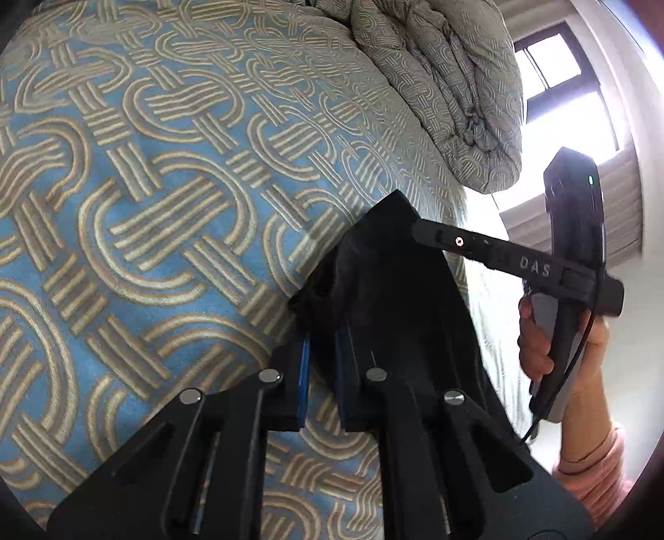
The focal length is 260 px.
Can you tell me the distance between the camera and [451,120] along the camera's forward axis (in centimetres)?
42.1

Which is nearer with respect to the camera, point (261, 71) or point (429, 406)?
point (429, 406)

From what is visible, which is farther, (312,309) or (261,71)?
(261,71)

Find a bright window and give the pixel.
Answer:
(556,82)

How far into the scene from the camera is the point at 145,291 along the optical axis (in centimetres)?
6.9

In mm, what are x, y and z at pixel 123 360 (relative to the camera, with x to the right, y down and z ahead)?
(-59, 28, 55)

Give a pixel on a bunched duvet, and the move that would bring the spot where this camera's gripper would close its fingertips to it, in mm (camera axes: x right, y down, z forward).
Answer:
(448, 82), offset (280, -440, 274)

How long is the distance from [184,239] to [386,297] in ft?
0.398

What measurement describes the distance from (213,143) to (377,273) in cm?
12.1

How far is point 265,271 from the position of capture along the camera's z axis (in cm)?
10.5

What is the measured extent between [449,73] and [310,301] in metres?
0.609

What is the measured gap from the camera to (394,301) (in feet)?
0.527

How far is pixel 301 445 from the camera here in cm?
8.4

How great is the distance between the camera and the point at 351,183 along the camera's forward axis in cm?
17.4

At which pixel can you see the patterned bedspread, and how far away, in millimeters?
[166,199], 81 millimeters

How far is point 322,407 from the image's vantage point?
98mm

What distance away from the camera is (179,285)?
0.078m

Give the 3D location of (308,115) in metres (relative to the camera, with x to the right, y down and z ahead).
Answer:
(-0.010, -0.115, 0.170)

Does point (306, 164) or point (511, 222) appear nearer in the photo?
point (306, 164)

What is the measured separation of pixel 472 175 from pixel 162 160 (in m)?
0.564
